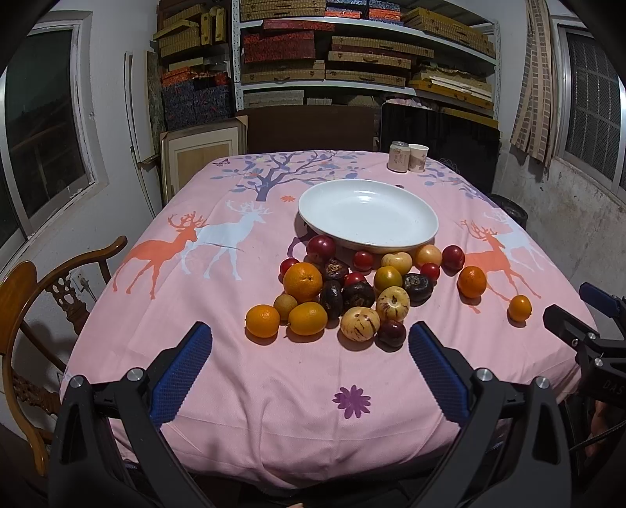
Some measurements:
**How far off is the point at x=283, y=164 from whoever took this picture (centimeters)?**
71.1cm

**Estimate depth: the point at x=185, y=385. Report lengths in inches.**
3.0in

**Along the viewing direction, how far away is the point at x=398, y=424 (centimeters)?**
16.2cm

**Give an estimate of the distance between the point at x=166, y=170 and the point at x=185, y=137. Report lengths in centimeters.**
27.6cm

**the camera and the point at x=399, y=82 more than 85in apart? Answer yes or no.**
No

